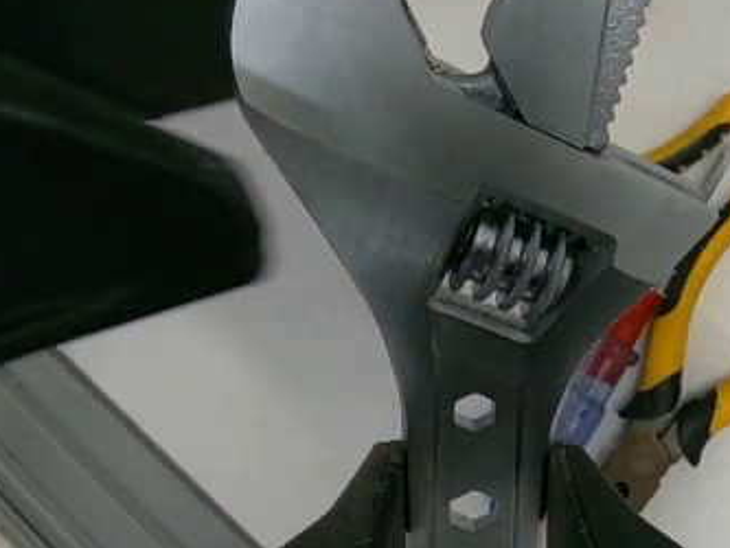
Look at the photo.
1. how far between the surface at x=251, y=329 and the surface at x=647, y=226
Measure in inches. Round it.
11 in
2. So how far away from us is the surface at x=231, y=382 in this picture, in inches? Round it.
15 in
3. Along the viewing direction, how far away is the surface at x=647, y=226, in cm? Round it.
11 cm
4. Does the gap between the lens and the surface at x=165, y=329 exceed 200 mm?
Yes
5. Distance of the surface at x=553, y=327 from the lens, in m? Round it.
0.12 m
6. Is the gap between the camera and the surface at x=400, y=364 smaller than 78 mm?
No
